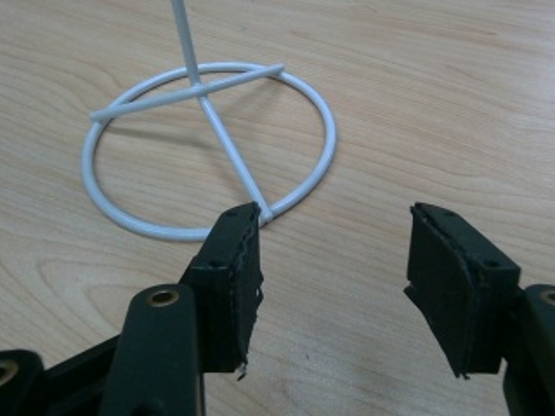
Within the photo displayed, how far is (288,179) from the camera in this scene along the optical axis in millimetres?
189

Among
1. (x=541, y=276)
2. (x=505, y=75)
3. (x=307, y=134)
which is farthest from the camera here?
(x=505, y=75)

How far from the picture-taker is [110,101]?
23.6cm

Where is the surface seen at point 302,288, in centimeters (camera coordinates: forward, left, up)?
(15.3, -1.1, -3.3)

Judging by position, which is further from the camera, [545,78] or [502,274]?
[545,78]

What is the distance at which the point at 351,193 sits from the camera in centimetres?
18.1

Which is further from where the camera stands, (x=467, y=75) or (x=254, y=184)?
(x=467, y=75)

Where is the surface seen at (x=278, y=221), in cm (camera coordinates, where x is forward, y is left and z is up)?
(17.4, -0.1, -0.6)

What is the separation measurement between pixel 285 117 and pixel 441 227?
0.151m

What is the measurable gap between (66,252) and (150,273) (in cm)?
4.1

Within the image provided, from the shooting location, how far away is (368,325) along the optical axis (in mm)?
142

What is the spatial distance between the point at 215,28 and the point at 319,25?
0.256ft

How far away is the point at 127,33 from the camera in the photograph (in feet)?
0.940

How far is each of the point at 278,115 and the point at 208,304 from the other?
164 millimetres

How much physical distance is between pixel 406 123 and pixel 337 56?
0.257ft

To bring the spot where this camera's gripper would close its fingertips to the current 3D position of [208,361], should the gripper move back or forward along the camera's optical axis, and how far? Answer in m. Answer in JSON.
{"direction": "back", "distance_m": 0.036}

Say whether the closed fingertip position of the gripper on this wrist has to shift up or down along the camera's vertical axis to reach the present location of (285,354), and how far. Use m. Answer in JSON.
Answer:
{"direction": "down", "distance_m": 0.047}

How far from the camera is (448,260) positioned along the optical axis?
0.251 ft

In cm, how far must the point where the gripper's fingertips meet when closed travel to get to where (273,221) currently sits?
6.5

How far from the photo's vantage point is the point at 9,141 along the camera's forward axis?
21.9cm

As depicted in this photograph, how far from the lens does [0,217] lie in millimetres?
186

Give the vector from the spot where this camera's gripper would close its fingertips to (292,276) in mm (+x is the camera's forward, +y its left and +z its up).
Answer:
(45, 10, -22)

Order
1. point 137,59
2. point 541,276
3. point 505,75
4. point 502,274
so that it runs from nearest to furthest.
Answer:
point 502,274, point 541,276, point 505,75, point 137,59

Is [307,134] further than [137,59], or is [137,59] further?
[137,59]

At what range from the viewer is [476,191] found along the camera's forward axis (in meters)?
0.177

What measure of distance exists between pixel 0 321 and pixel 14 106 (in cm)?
14.5

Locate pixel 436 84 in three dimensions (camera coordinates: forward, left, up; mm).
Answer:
(230, -100, 78)
